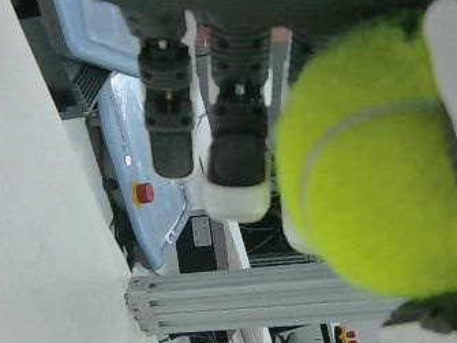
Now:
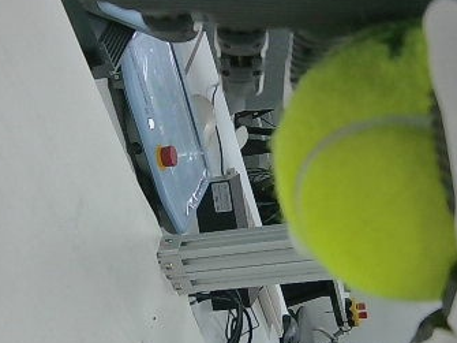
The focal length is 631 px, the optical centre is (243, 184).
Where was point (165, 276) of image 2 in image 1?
[133, 317]
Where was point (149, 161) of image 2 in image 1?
[124, 197]
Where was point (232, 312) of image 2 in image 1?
out of view
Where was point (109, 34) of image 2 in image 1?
[84, 76]
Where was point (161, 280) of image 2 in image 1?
[128, 322]
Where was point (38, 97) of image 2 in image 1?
[1, 145]
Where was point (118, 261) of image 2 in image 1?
[81, 304]
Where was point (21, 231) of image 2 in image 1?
out of view
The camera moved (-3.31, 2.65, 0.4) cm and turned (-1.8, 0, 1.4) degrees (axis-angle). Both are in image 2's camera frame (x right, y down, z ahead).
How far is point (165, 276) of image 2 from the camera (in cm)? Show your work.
In image 1: (133, 317)
Lens distortion: small
With the camera's turn undone = (133, 317) rotated by (1.8, 0, -1.4) degrees = (137, 299)
Disparity in x = 137 - 165 = -28 px
Pixels from centre = 137 - 243 = -106 px
Depth = (focal length * move right - pixels from centre * move ahead) / disparity = (631 * (-3.31) - (-106) * 0.4) / (-28) = (-2088.61 - (-42.4)) / (-28) = -2046.21 / (-28) = 73.1 cm
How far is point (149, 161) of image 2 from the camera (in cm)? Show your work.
In image 1: (124, 197)
Lens distortion: small
With the camera's turn undone = (124, 197) rotated by (1.8, 0, -1.4) degrees = (124, 180)
Disparity in x = 124 - 149 = -25 px
Pixels from centre = 124 - 243 = -119 px
Depth = (focal length * move right - pixels from centre * move ahead) / disparity = (631 * (-3.31) - (-119) * 0.4) / (-25) = (-2088.61 - (-47.6)) / (-25) = -2041.01 / (-25) = 81.6 cm
